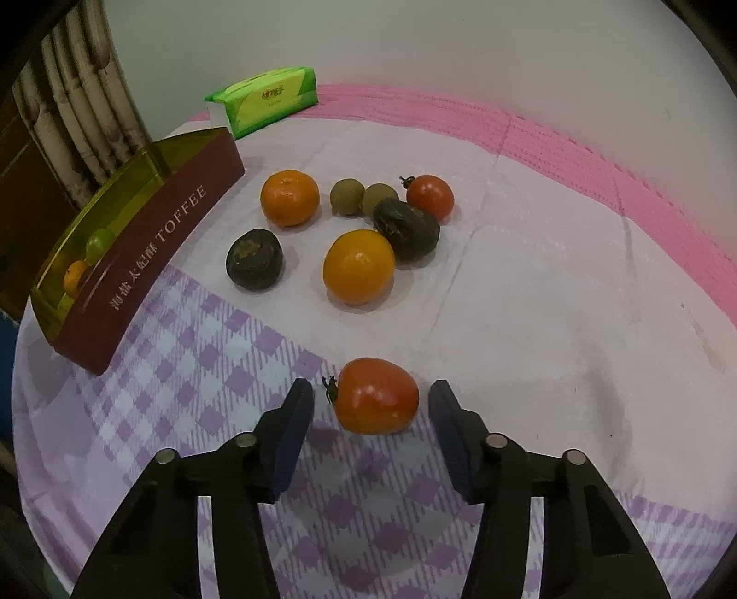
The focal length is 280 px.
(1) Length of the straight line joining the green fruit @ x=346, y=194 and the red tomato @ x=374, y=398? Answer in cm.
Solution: approx. 13.5 cm
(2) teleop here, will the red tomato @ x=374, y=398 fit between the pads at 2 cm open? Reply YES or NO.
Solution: NO
